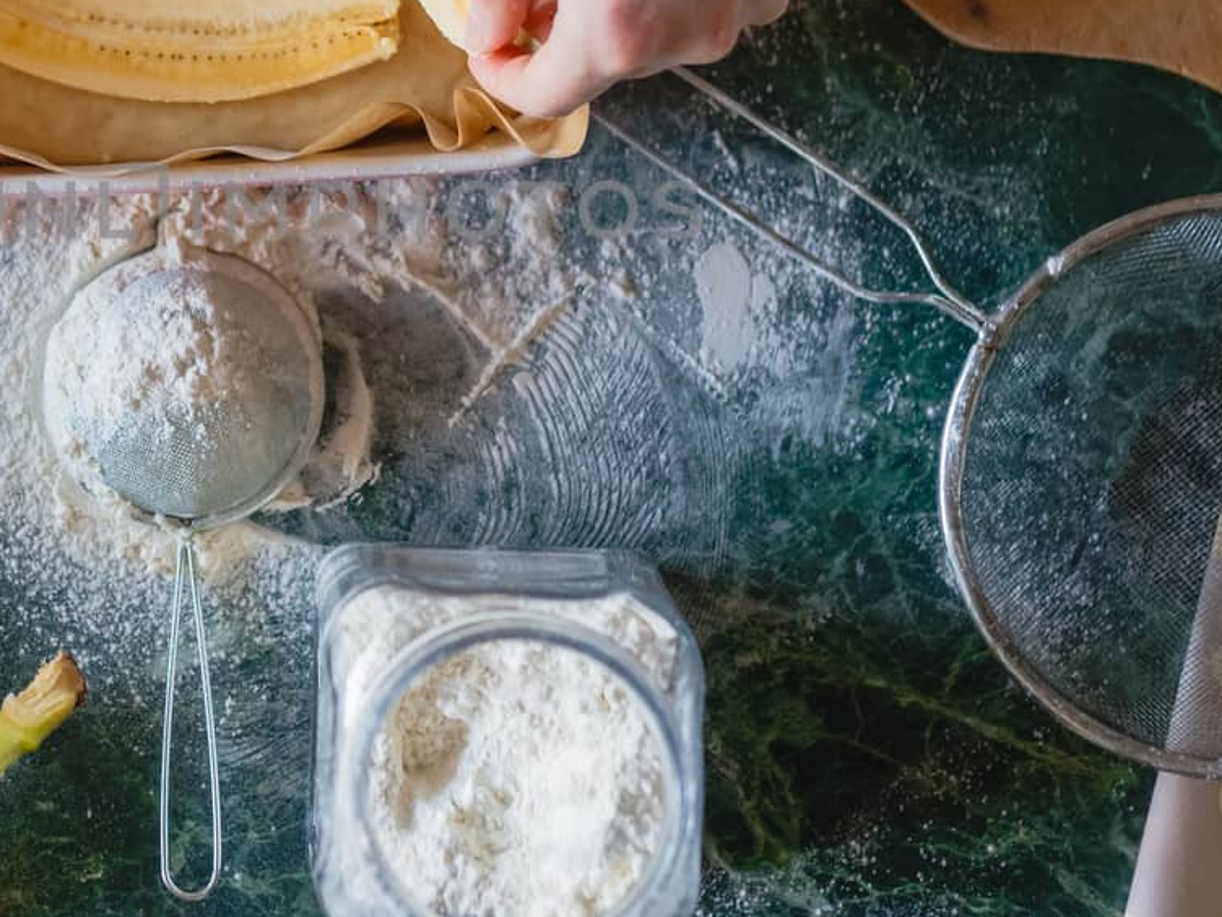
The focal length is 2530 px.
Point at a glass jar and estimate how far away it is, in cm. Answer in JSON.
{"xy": [421, 649], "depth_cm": 58.8}
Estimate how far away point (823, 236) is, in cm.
67.2
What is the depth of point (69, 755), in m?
0.670
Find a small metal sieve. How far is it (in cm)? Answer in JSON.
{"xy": [182, 436], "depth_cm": 63.5}
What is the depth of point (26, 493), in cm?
66.7
